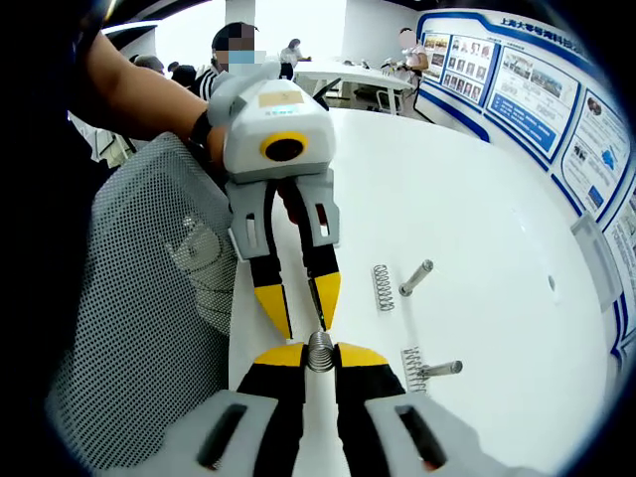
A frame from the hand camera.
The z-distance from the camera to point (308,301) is 0.21 m.
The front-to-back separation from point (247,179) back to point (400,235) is 0.13 m.
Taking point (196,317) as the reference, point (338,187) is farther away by 0.14 m.
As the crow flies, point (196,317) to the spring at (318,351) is 0.15 m.
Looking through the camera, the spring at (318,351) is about 0.11 m away.
